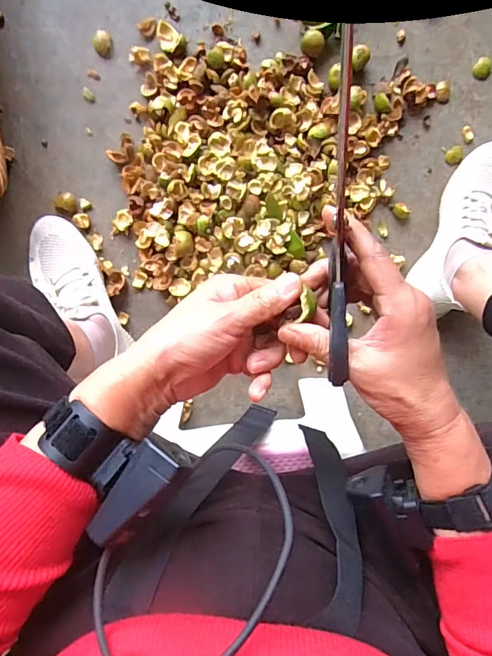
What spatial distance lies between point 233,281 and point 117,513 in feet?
0.536

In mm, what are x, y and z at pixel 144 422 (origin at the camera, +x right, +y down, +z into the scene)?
(-67, 62, 286)

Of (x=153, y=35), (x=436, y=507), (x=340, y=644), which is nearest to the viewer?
(x=340, y=644)

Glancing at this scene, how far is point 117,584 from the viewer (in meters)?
0.289

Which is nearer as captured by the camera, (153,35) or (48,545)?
(48,545)

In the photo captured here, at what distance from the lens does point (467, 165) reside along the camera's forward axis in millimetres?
601

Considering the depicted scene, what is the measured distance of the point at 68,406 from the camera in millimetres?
274

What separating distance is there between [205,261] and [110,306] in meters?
0.144

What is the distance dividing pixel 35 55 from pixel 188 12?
21.1cm

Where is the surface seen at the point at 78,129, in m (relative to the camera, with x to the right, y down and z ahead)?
(-0.231, -0.273, 0.599)

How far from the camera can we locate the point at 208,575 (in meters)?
0.289

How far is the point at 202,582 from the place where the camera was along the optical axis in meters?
0.287

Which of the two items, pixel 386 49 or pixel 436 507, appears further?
pixel 386 49

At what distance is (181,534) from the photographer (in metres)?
0.307

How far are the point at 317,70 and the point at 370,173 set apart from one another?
0.511ft

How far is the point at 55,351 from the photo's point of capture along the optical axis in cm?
43.8

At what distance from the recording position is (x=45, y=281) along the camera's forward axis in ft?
1.952

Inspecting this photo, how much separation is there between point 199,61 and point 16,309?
1.341 feet

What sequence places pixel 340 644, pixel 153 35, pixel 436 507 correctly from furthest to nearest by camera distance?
pixel 153 35
pixel 436 507
pixel 340 644

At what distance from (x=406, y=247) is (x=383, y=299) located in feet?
1.345

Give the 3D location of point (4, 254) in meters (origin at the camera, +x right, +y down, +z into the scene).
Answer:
(-0.348, -0.106, 0.627)

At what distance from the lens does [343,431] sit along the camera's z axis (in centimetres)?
50.9

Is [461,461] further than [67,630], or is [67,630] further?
[67,630]
